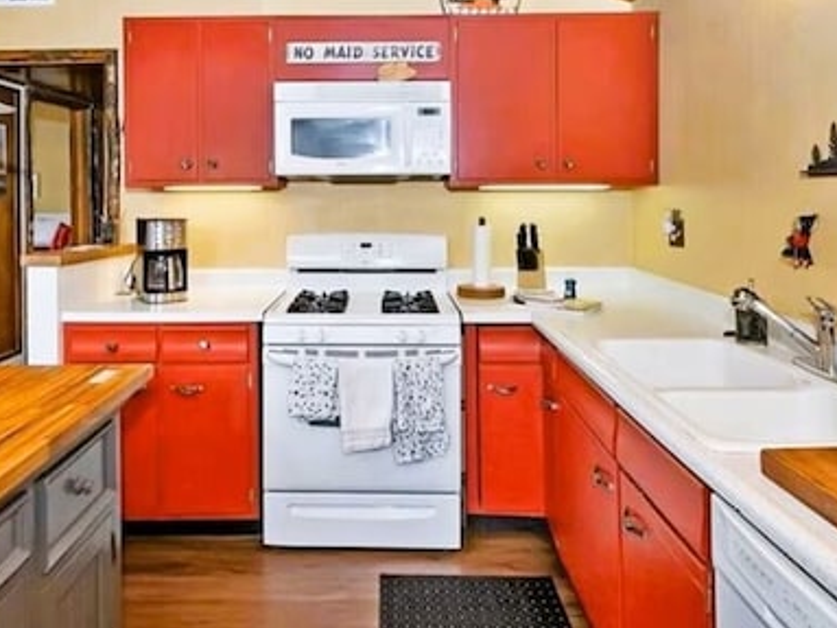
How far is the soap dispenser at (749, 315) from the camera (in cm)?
239.5
